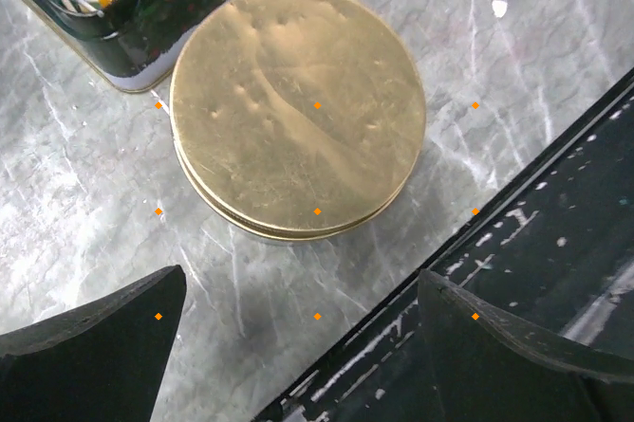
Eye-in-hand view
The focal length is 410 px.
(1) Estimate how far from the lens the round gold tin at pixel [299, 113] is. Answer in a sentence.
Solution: I'd estimate 5.1 inches.
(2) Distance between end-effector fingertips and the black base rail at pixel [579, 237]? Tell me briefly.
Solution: Around 6.0 inches to the black base rail at pixel [579, 237].
